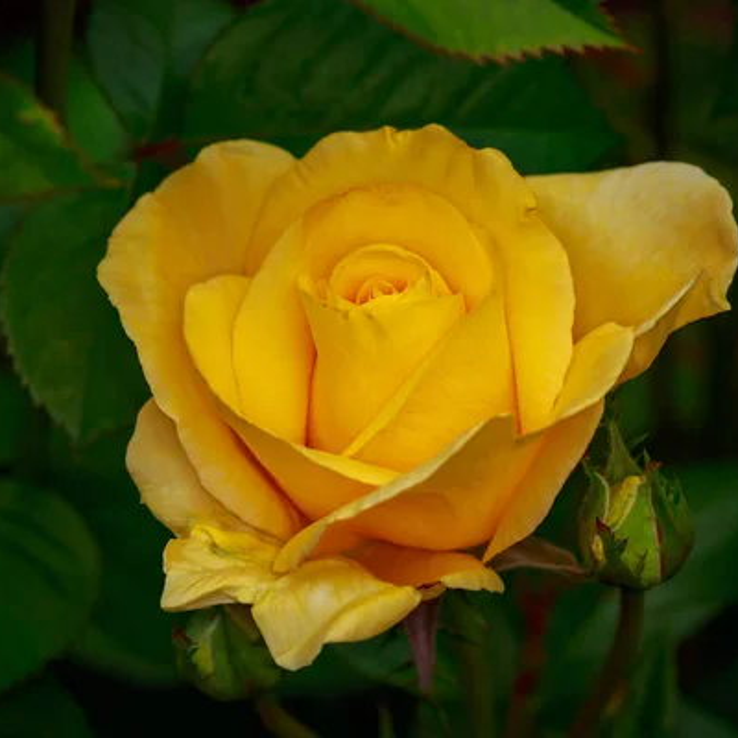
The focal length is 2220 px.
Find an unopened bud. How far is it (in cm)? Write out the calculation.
Location: (633, 521)
Edge pixels: (613, 423), (646, 587)
Size in pixels = √((646 - 613)² + (587 - 423)²) = 167 px
Real size ≈ 2.3 cm
Distance from the camera = focal length × real size / size in pixels = 2220 × 2.3 / 167 = 30.6 cm
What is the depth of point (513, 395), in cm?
30.8
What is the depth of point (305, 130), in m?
0.357
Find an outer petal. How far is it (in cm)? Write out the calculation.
Location: (161, 286)
Edge pixels: (183, 168), (224, 504)
Size in pixels = √((224 - 183)² + (504 - 168)²) = 338 px
Real size ≈ 4.8 cm
Distance from the camera = focal length × real size / size in pixels = 2220 × 4.8 / 338 = 31.5 cm
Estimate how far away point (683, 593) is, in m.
0.446
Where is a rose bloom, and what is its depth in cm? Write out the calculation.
Location: (386, 358)
Edge pixels: (142, 491), (718, 187)
Size in pixels = √((718 - 142)² + (491 - 187)²) = 651 px
Real size ≈ 9.1 cm
Distance from the camera = focal length × real size / size in pixels = 2220 × 9.1 / 651 = 31.0 cm
